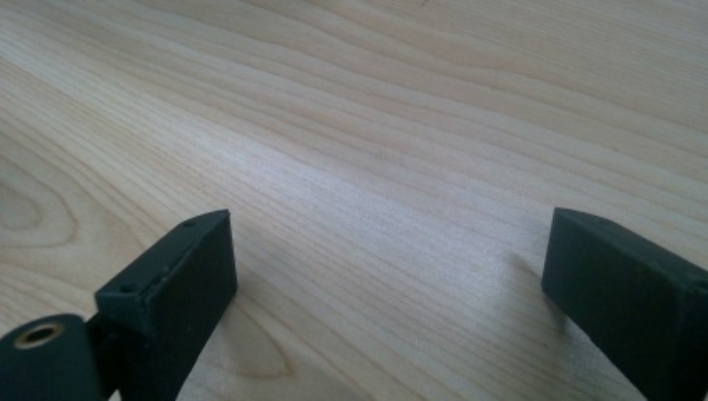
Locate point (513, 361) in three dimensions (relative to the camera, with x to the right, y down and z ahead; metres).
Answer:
(0.046, 0.046, 0.104)

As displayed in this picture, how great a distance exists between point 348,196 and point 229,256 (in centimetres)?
5.1

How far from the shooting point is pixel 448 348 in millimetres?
106

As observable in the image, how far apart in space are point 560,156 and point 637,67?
0.223ft

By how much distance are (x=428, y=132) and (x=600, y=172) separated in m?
0.065

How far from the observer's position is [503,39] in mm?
171

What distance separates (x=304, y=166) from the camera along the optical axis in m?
0.136

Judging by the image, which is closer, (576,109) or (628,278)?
(628,278)

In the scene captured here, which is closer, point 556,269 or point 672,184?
point 556,269

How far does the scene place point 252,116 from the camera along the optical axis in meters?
0.148

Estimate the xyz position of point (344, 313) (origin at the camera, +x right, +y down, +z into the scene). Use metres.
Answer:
(-0.003, 0.034, 0.110)

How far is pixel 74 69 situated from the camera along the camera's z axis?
0.536ft

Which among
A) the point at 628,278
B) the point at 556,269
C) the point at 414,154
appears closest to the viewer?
the point at 628,278

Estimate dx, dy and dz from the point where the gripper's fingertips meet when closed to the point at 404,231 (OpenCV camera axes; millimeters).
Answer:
(9, 4, 11)

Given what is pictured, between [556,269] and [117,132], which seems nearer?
[556,269]

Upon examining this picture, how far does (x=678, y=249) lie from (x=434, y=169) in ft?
0.276

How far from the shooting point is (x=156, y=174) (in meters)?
0.134

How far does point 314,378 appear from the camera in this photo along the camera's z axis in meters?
0.102

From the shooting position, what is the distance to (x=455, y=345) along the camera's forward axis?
0.348 feet

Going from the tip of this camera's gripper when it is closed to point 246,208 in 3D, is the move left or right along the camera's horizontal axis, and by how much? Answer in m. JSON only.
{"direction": "left", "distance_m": 0.046}

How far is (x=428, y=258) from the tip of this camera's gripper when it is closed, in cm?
2.1

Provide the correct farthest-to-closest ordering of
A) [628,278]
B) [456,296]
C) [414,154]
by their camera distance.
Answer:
1. [414,154]
2. [456,296]
3. [628,278]

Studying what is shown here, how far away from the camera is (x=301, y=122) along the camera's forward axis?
14.7 cm

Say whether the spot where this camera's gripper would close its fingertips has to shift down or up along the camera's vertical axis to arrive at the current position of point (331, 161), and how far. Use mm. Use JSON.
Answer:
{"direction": "up", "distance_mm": 21}

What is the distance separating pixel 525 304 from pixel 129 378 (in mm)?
104

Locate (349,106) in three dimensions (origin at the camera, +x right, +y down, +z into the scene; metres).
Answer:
(-0.002, -0.039, 0.151)

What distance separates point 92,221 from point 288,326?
3.07 inches
